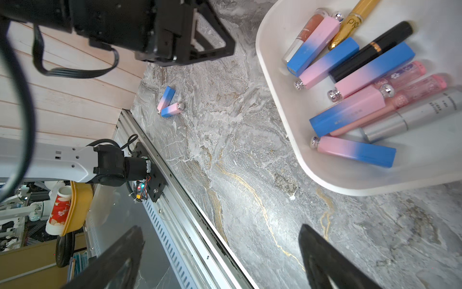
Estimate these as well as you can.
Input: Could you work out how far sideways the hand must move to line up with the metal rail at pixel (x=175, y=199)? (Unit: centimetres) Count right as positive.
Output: -12.3
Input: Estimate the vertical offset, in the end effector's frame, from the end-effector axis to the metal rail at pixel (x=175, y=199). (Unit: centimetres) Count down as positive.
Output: 21.0
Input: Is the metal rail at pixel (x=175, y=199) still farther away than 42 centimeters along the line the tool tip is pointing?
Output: No
